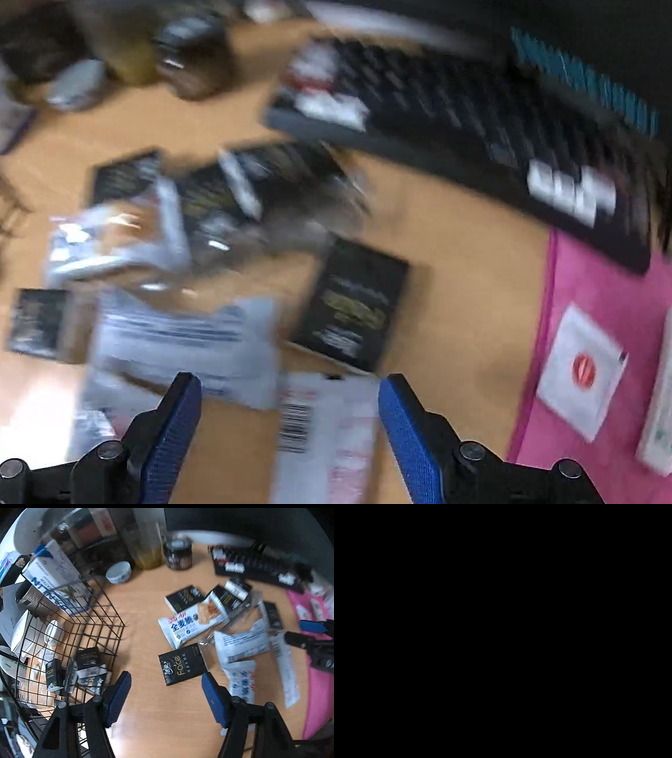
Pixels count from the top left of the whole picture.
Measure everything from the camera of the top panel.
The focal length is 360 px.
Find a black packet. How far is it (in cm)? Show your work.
Position in the image: (355, 304)
Endpoints: (330, 359), (373, 248)
Size in the image = √((373 - 330)² + (359 - 248)²) = 119 px
Physical size ≈ 6.1 cm
Depth = focal length · physical size / size in the image = 360 · 6.1 / 119 = 18.5 cm
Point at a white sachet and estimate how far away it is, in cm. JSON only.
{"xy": [581, 368], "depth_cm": 15.3}
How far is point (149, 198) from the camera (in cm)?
20.8
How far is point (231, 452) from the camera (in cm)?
17.5
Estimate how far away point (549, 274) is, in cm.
18.0
